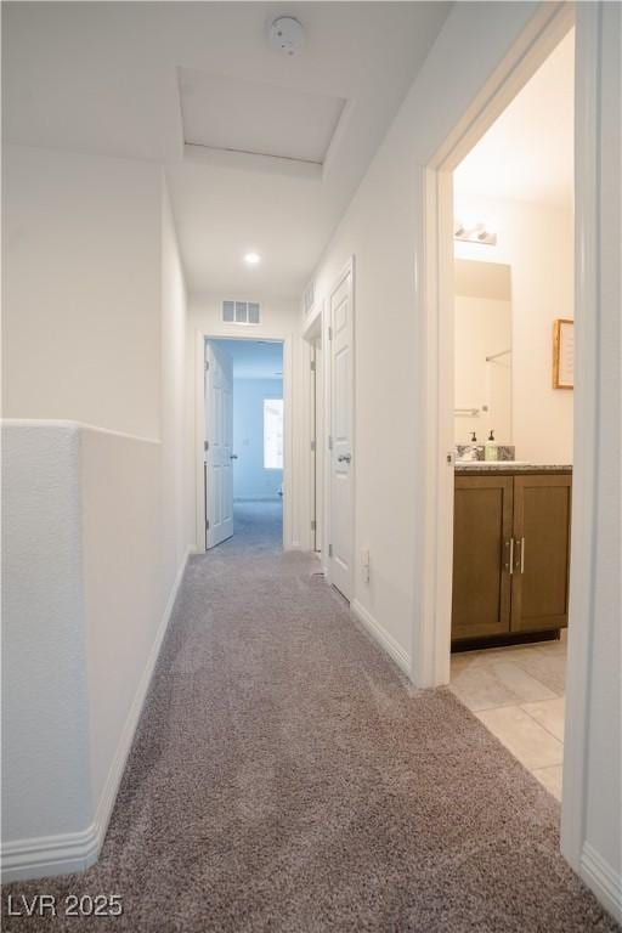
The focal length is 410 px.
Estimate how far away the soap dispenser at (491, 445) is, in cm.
241.5
